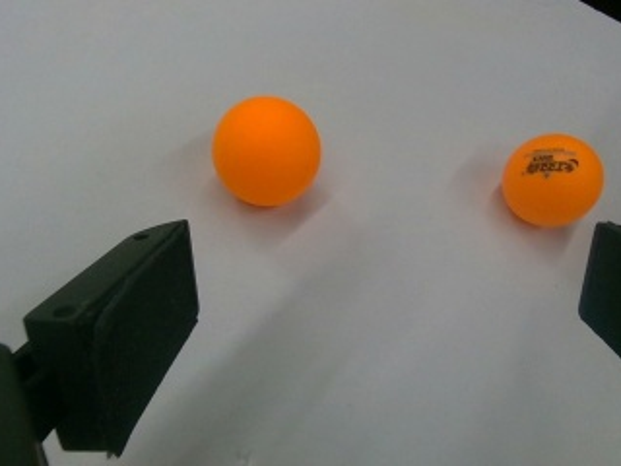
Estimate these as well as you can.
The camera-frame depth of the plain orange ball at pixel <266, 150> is 14.5 centimetres.
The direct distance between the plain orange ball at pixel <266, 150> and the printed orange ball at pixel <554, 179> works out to 11.2 centimetres.
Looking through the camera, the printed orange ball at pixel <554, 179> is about 15.9 centimetres away.
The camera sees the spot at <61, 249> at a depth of 15.0 centimetres.
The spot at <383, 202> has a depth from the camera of 18.1 centimetres.
